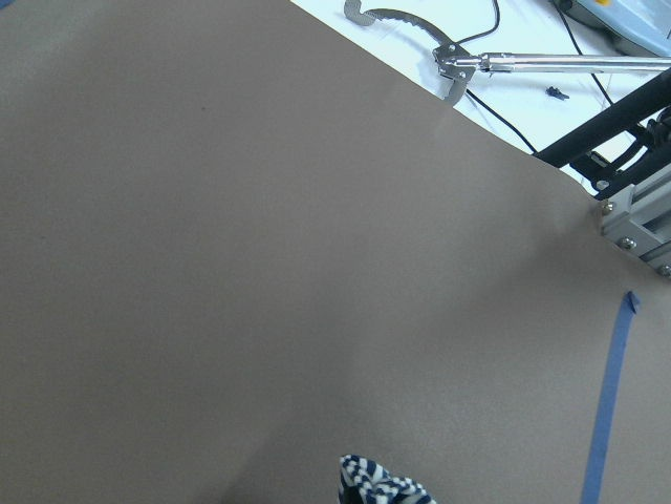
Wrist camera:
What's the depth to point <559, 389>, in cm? 26.7
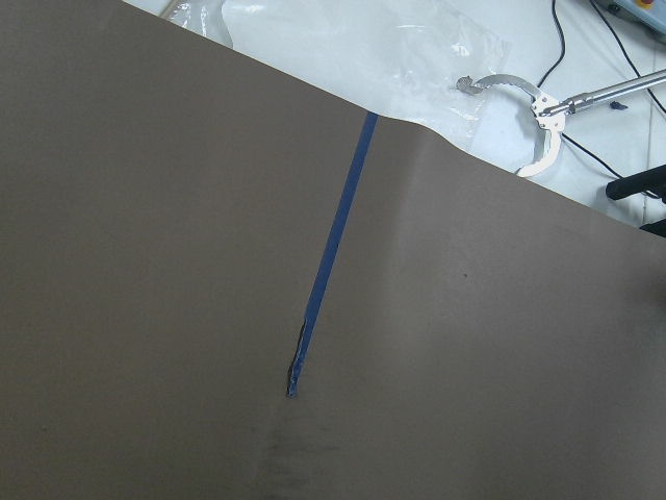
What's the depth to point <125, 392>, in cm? 32.8
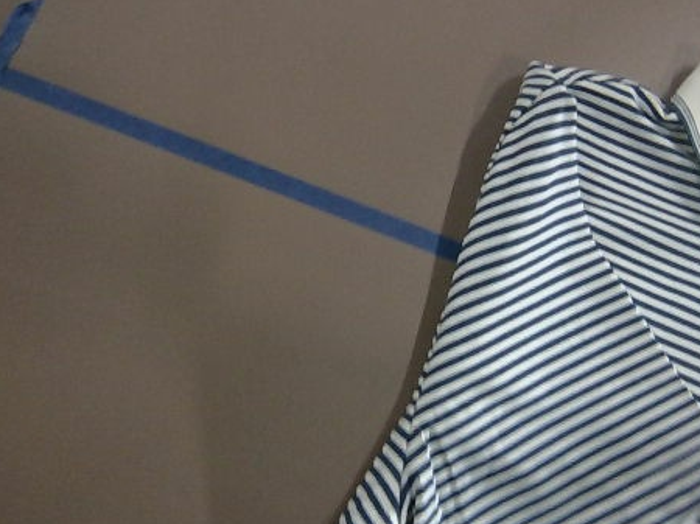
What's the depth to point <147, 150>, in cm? 31.8
